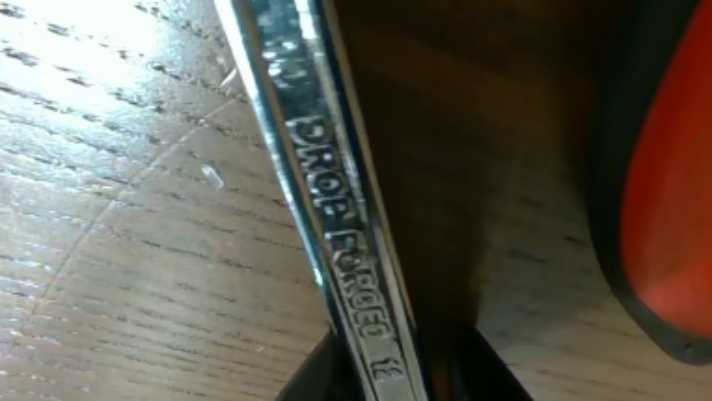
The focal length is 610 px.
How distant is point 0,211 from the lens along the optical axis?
8.1 centimetres

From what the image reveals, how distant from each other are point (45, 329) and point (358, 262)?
5.8 centimetres

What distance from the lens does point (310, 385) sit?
0.246 ft

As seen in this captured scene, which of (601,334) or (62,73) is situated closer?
(62,73)

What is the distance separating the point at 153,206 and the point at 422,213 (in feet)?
0.112

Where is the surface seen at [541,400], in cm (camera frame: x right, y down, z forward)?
(3.3, 3.6, 10.9)

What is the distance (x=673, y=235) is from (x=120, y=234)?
69 mm

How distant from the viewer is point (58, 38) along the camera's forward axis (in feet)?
0.205

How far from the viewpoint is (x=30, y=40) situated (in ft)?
0.206

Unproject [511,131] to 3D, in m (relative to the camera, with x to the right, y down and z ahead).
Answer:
(0.018, -0.008, 0.068)

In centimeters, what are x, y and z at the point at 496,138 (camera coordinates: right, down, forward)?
(1.6, -0.7, 6.9)

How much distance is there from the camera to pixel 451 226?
0.259 ft

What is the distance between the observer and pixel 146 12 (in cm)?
6.0

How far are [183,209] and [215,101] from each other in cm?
1.8

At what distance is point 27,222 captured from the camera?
0.269ft

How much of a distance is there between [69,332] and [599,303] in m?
0.082

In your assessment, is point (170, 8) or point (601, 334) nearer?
point (170, 8)

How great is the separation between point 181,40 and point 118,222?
0.030 meters

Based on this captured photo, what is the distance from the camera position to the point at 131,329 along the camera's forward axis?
0.322ft

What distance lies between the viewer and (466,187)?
0.243 feet

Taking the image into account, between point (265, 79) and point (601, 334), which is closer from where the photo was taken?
point (265, 79)
